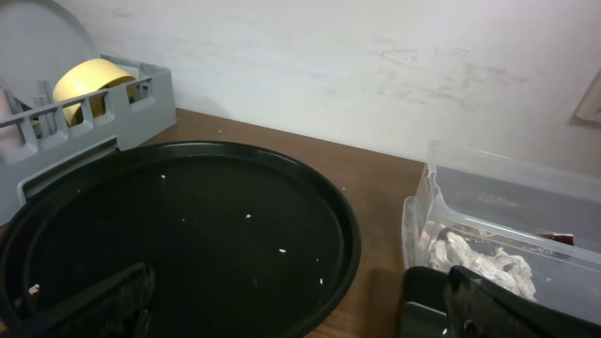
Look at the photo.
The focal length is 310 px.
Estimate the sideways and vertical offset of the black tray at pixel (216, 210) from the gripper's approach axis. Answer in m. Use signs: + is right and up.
-0.104, -0.137

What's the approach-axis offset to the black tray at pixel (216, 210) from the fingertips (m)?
0.254

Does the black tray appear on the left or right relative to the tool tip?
left

